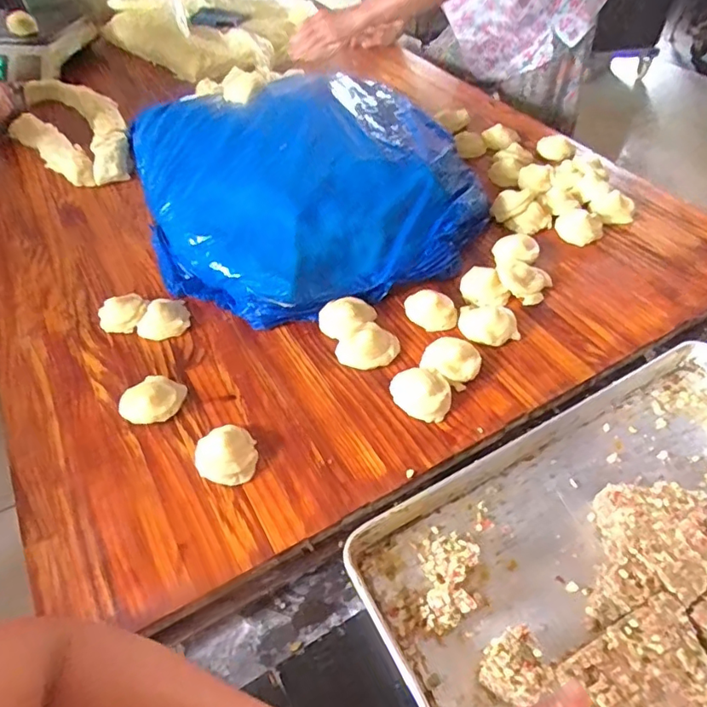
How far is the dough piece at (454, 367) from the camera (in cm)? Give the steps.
Opposite edges: (428, 345), (476, 376)
Actual size ≈ 8.4 cm
Size in pixels = √((476 - 428)² + (376 - 345)²) = 57 px
Focal length ≈ 540 px
Depth = focal length × actual size / size in pixels = 540 × 8.4 / 57 = 79.6 cm
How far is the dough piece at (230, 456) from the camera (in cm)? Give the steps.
Opposite edges: (194, 455), (258, 455)
Actual size ≈ 8.3 cm
Size in pixels = 258 - 194 = 64 px
Depth = focal length × actual size / size in pixels = 540 × 8.3 / 64 = 70.0 cm
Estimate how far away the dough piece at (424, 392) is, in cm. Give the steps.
Opposite edges: (390, 394), (452, 394)
Actual size ≈ 8.5 cm
Size in pixels = 452 - 390 = 62 px
Depth = focal length × actual size / size in pixels = 540 × 8.5 / 62 = 74.0 cm
